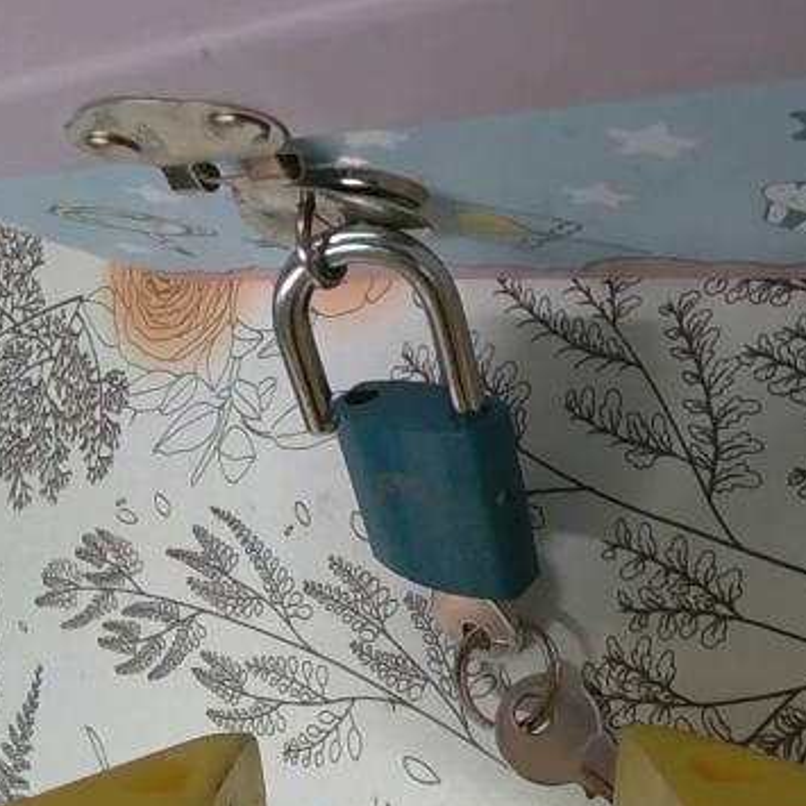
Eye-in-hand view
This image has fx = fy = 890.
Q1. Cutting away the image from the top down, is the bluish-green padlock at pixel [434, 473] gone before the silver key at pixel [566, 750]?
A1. Yes

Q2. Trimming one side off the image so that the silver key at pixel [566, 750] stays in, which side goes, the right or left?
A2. Left

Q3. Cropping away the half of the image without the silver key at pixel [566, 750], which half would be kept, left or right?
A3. Right

